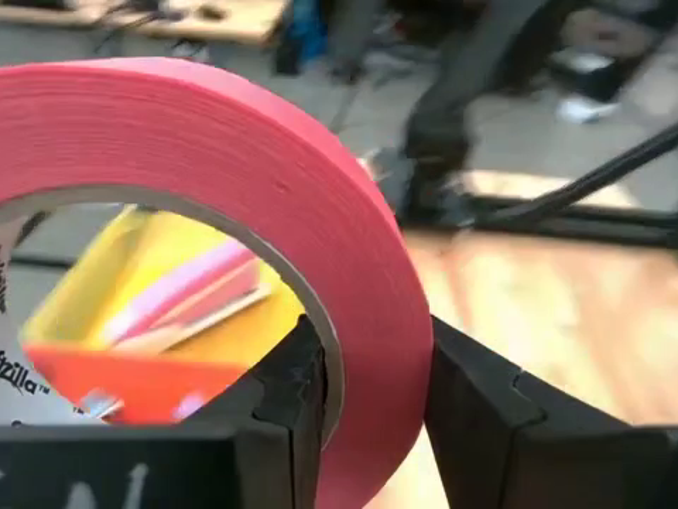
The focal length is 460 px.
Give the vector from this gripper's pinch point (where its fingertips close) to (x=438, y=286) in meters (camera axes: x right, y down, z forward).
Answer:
(0.109, 0.017, 0.430)

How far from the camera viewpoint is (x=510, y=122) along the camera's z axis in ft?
10.537

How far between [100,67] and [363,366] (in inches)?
2.51

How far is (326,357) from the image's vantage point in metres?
0.083

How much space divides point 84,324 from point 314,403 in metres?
0.411

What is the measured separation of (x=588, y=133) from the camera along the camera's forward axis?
124.55 inches

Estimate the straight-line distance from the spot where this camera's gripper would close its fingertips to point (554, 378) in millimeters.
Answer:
406

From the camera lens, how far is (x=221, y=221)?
72 millimetres

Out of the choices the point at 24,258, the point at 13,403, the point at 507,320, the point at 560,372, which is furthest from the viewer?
the point at 24,258

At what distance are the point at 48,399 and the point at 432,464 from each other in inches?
12.79

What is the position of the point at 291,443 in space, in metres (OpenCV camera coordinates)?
(-0.006, 0.026, 0.061)

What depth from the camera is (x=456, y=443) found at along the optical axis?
7.9 cm

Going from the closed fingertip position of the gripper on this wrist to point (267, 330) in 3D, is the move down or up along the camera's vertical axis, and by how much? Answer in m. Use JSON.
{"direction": "down", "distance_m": 0.056}

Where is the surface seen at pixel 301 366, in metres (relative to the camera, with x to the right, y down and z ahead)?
(-0.006, 0.019, 0.077)

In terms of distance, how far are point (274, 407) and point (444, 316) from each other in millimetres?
458

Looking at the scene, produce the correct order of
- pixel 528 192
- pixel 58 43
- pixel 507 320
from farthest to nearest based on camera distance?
pixel 58 43
pixel 528 192
pixel 507 320

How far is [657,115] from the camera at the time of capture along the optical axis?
10.963 ft

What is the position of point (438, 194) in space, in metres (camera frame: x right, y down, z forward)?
(0.132, -0.080, 0.612)

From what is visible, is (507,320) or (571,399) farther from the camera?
(507,320)

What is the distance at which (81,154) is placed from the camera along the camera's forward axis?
66mm

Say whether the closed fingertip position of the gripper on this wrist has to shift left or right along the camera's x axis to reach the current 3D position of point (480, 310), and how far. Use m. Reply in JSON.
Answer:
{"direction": "right", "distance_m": 0.150}

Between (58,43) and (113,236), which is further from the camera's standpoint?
(58,43)

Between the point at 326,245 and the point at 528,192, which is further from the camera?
the point at 528,192

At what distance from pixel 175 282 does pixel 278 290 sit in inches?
4.86

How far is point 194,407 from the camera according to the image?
343mm

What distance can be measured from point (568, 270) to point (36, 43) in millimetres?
4062

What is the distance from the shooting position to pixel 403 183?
0.650 m
